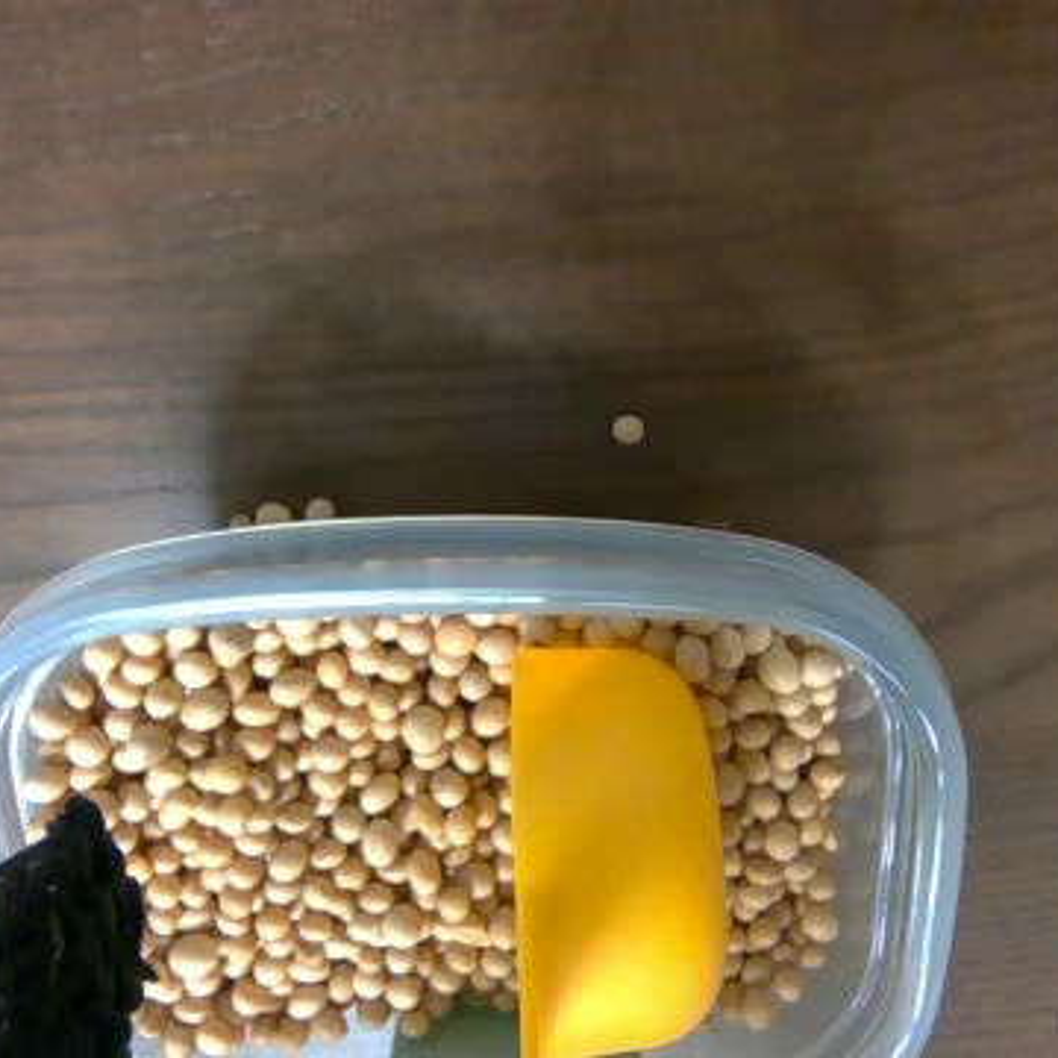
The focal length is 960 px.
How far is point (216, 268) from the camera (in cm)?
19.1
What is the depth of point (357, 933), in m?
0.174
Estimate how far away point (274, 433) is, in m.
0.202
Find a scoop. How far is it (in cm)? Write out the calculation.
Position in the image: (612, 759)
Endpoints: (514, 853), (720, 847)
Size in pixels = √((720 − 514)² + (853 − 847)²) = 206 px
Real size ≈ 3.1 cm
Distance from the camera = focal length × real size / size in pixels = 960 × 3.1 / 206 = 14.4 cm
